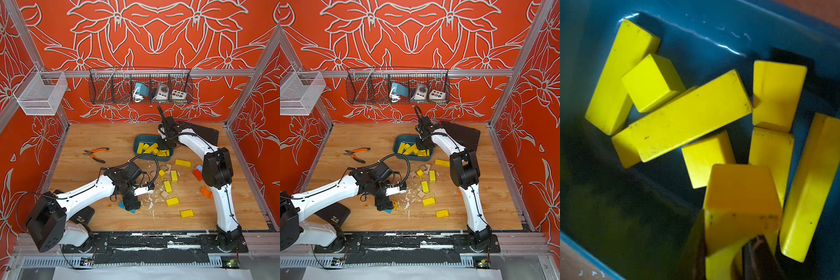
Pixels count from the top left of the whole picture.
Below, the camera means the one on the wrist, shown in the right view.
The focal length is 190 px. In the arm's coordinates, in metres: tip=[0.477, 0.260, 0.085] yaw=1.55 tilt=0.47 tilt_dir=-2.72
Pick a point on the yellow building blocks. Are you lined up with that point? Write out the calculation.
Yellow building blocks: pixel (682, 118)
Spot straight below the gripper: (728, 219)
Error right in the picture ≈ -0.041 m
Error up in the picture ≈ 0.045 m
Picture right, in the arm's axes = (cos(yaw), sin(yaw)) = (cos(1.55), sin(1.55)) = (0.021, 1.000)
Picture up, in the arm's axes = (-sin(yaw), cos(yaw)) = (-1.000, 0.021)
Move = error right × picture right + error up × picture up = -0.041 × (0.021, 1.000) + 0.045 × (-1.000, 0.021) = (-0.046, -0.040) m
Target = tip + move = (0.477, 0.260) + (-0.046, -0.040) = (0.431, 0.220) m
Distance to move = √((-0.046)² + (-0.040)²) = 0.061 m
Lined up (within 0.02 m)? 0.061 ≥ 0.02, so no
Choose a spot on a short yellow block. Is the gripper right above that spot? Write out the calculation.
Short yellow block: pixel (741, 195)
Spot straight below the gripper: (728, 219)
Error right in the picture ≈ 0.010 m
Error up in the picture ≈ 0.021 m
Picture right, in the arm's axes = (cos(yaw), sin(yaw)) = (cos(1.55), sin(1.55)) = (0.021, 1.000)
Picture up, in the arm's axes = (-sin(yaw), cos(yaw)) = (-1.000, 0.021)
Move = error right × picture right + error up × picture up = 0.010 × (0.021, 1.000) + 0.021 × (-1.000, 0.021) = (-0.021, 0.010) m
Target = tip + move = (0.477, 0.260) + (-0.021, 0.010) = (0.456, 0.270) m
Distance to move = √((-0.021)² + 0.010²) = 0.023 m
Lined up (within 0.02 m)? 0.023 ≥ 0.02, so no
